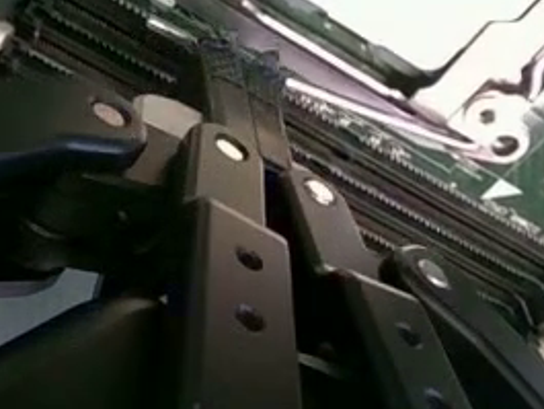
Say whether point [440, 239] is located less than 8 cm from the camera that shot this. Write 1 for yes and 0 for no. 0
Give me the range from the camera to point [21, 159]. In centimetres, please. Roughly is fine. 9 cm
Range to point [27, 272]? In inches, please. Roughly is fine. 4 in
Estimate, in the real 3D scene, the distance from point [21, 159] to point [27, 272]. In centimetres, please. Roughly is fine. 2 cm
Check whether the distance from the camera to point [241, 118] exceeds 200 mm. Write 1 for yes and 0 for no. 0
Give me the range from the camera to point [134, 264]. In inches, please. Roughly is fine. 4 in
